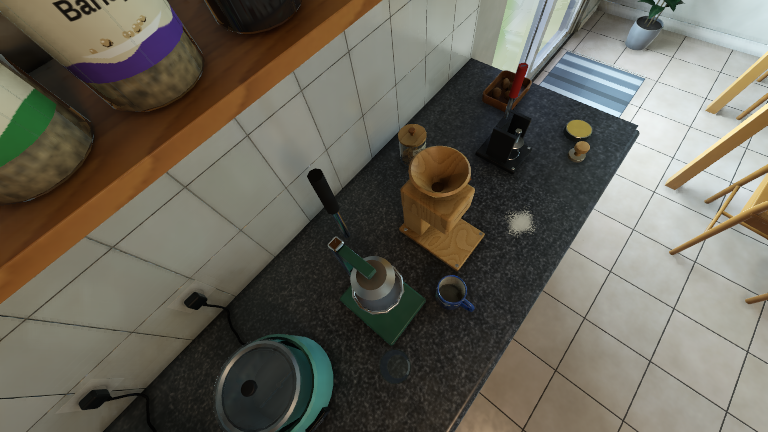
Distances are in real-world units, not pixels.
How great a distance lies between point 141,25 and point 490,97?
41.31 inches

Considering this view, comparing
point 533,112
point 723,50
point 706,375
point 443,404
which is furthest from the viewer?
point 723,50

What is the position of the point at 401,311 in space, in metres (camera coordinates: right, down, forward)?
(0.046, 0.252, 0.800)

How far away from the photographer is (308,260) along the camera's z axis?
907 millimetres

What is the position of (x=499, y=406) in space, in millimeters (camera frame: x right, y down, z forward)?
(553, 912, 1449)

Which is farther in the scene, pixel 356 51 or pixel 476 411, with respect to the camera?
pixel 476 411

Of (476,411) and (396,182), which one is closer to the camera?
(396,182)

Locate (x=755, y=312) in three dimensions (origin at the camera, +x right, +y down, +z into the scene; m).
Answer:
(1.860, 0.483, 1.516)

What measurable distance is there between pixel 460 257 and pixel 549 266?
24.0 cm

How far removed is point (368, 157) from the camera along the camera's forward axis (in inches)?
40.53

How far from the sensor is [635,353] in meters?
1.489

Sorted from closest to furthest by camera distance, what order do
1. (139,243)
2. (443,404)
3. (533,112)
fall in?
(139,243)
(443,404)
(533,112)

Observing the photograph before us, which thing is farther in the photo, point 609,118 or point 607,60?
point 607,60

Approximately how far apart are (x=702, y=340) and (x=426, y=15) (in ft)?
6.448

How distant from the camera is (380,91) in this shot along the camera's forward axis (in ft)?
2.878

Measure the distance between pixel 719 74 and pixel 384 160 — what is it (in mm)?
2846

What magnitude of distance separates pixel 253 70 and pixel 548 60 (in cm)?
283.4

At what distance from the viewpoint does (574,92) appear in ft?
7.450

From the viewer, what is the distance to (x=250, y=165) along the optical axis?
658 millimetres

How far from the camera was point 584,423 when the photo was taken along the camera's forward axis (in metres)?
1.387

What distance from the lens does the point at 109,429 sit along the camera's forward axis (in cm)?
75.7

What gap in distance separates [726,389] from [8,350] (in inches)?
95.49

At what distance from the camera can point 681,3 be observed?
2158 millimetres
